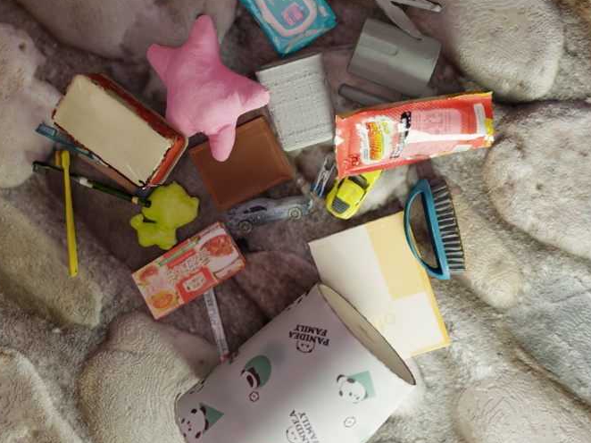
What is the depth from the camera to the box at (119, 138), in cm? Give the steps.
Edges: (64, 93), (170, 172)
True span parallel to the image plane ≈ 17.6 cm
Span in pixels = √((170 − 64)² + (172 − 93)²) = 132 px
Focal length ≈ 820 px
Distance from the camera = focal length × true span / span in pixels = 820 × 17.6 / 132 = 109.3 cm
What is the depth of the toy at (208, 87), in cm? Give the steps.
Edges: (150, 47), (231, 153)
True span parallel to the image plane ≈ 18.0 cm
Span in pixels = √((231 − 150)² + (153 − 47)²) = 133 px
Distance from the camera = focal length × true span / span in pixels = 820 × 18.0 / 133 = 111.0 cm
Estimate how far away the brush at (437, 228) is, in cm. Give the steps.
Edges: (421, 178), (442, 279)
True span parallel to the image plane ≈ 14.2 cm
Span in pixels = √((442 − 421)² + (279 − 178)²) = 103 px
Distance from the camera = focal length × true span / span in pixels = 820 × 14.2 / 103 = 113.0 cm
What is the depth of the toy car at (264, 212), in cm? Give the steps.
Edges: (227, 223), (312, 198)
True span parallel to the image plane ≈ 12.3 cm
Span in pixels = √((312 − 227)² + (223 − 198)²) = 89 px
Distance from the camera = focal length × true span / span in pixels = 820 × 12.3 / 89 = 113.3 cm
